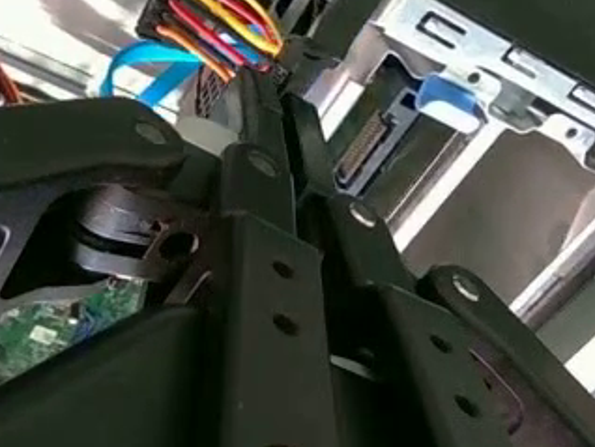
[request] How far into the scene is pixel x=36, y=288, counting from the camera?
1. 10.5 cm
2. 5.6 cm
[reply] 1
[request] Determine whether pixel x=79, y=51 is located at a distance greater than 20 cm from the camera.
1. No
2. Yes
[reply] 2
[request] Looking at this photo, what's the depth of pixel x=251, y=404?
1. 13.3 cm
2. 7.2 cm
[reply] 2
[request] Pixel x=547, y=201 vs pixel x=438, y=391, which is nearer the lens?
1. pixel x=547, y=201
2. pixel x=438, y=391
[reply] 2
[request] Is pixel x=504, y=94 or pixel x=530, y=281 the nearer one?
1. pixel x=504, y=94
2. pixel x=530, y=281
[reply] 1
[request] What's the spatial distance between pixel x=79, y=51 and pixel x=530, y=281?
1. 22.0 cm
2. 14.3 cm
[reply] 1
